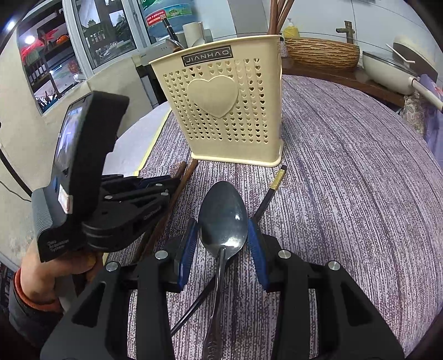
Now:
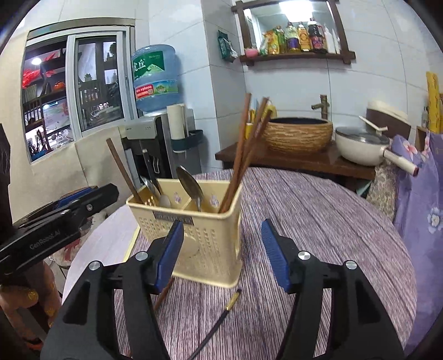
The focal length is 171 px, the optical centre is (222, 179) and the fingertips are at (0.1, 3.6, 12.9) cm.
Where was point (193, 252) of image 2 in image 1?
[229, 104]
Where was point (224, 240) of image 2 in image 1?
[271, 75]
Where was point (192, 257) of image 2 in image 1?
[227, 115]
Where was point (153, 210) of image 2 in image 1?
[182, 52]
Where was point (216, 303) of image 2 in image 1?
[257, 184]
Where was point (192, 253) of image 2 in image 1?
[228, 106]
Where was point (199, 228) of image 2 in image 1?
[239, 59]
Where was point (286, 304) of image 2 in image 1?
[341, 187]
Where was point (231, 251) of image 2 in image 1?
[277, 99]
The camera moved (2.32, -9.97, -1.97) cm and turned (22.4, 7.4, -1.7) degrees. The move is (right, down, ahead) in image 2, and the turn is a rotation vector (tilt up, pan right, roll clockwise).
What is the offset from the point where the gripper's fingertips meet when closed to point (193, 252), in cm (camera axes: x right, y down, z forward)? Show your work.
In image 1: (229, 104)
Lens distortion: too large to triangulate
Estimated depth ~ 19.7 cm
Right of the camera ~ -3.6 cm
Down from the camera ~ 9.1 cm
From the fingertips = (right, down, depth) - fingertips = (-3.6, 9.1, 19.7) - (0.1, 3.6, 12.9) = (-3.7, 5.5, 6.8) cm
Would the fingertips close on that exact spot? no
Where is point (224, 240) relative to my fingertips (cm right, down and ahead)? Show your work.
In image 1: (271, 75)
Lens distortion: too large to triangulate
Estimated depth ~ 17.2 cm
Right of the camera ~ 0.3 cm
Down from the camera ~ 6.5 cm
From the fingertips = (right, down, depth) - fingertips = (0.3, 6.5, 17.2) - (0.1, 3.6, 12.9) = (0.2, 2.9, 4.3) cm
Would the fingertips close on that exact spot? no
